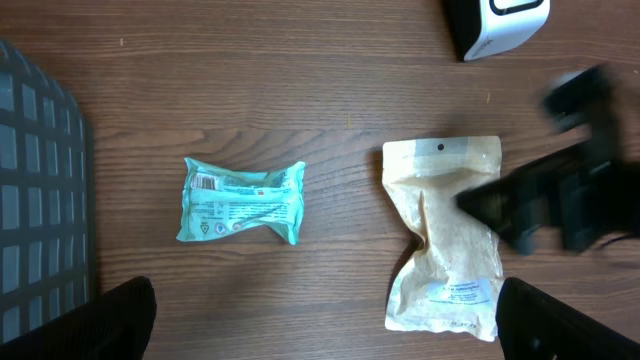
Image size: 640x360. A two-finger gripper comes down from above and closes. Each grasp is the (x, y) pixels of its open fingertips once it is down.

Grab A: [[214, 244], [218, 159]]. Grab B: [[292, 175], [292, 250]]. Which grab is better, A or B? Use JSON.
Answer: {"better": "A", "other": "finger_hits_object"}

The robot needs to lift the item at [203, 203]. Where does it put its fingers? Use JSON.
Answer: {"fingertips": [[250, 239], [258, 166]]}

